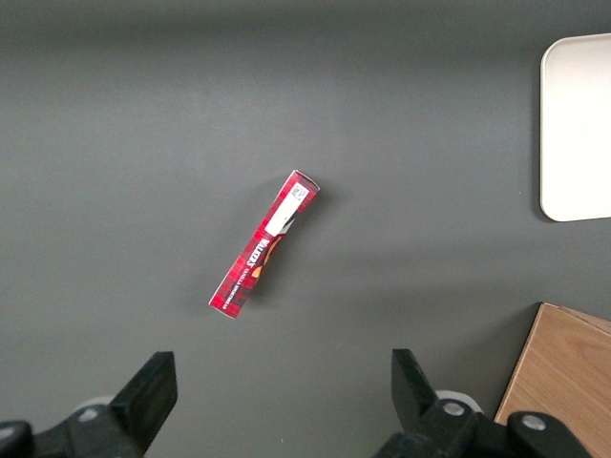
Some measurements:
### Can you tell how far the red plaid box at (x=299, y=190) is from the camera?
48 centimeters.

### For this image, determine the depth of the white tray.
53 centimeters.

